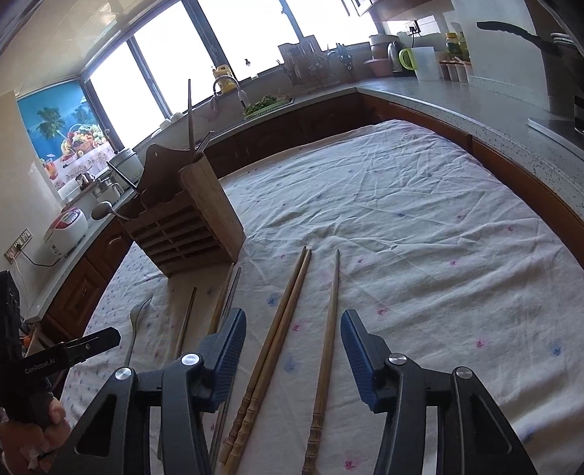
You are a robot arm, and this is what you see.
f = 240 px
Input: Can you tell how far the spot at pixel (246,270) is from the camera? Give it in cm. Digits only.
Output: 28.4
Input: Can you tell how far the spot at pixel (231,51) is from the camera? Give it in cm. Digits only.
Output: 143.3
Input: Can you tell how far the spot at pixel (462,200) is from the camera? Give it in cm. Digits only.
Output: 22.9
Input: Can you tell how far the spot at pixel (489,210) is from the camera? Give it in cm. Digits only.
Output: 19.9
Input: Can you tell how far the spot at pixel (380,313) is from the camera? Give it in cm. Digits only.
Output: 17.6
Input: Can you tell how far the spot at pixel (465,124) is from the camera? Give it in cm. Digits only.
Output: 30.5
